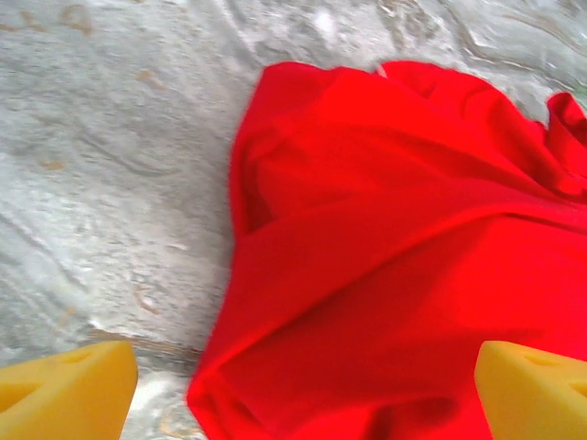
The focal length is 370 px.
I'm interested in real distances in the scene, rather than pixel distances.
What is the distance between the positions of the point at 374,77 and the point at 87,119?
13.5cm

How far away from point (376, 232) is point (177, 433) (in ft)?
0.424

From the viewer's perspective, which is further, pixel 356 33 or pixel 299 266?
pixel 356 33

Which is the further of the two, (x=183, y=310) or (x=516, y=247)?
(x=183, y=310)

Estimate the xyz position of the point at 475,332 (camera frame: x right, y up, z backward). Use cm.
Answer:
(5.6, -3.5, -11.3)

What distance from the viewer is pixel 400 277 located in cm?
12.2

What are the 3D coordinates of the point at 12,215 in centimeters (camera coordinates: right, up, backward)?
(-12.0, 0.2, -15.9)

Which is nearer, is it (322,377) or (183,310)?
(322,377)

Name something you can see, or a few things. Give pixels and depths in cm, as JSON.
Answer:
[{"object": "red cloth", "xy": [400, 252], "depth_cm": 12.4}]

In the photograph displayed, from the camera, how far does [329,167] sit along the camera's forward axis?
0.158 m

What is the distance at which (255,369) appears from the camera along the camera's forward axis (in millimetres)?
138

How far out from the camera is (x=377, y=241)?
0.416ft

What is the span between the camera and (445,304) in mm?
115

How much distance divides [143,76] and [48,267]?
0.102 meters

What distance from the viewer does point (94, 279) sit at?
16.6 cm

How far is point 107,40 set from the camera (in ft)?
0.612

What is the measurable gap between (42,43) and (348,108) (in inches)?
5.78

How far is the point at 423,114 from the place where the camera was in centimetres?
16.9
